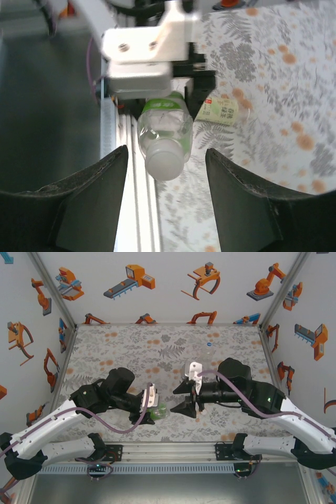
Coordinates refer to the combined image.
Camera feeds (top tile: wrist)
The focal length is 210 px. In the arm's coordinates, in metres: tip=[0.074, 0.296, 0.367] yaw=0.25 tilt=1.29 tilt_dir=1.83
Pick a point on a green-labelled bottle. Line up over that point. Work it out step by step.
Green-labelled bottle: pixel (163, 136)
Spot straight below the gripper: (168, 158)
Offset right in the image: about -0.004 m
Offset up in the image: about 0.024 m
Image right, in the arm's axes = (cos(yaw), sin(yaw)) = (cos(0.25), sin(0.25)) = (0.969, 0.247)
Image up, in the arm's axes = (-sin(yaw), cos(yaw)) = (-0.247, 0.969)
Move = offset right * image right + offset up * image up = -0.004 * (0.969, 0.247) + 0.024 * (-0.247, 0.969) = (-0.010, 0.022) m
Target = tip + move = (0.074, 0.296) + (-0.010, 0.022) = (0.064, 0.318) m
Distance to move = sqrt((-0.010)^2 + 0.022^2) = 0.024 m
Lined up before the move (within 0.02 m)? 0.024 >= 0.02, so no
